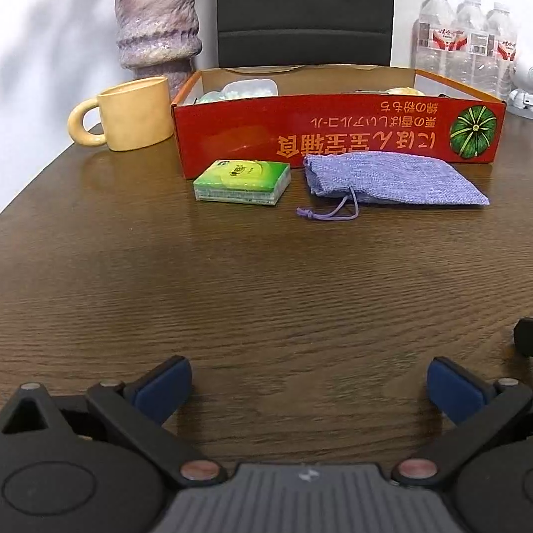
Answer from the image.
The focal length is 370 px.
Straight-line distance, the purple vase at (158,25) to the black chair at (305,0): 20.5 centimeters.
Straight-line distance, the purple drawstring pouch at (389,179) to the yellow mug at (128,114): 30.6 centimeters.
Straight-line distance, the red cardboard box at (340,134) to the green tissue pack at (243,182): 10.5 centimeters.
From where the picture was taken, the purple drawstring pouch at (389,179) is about 28.5 centimeters away.
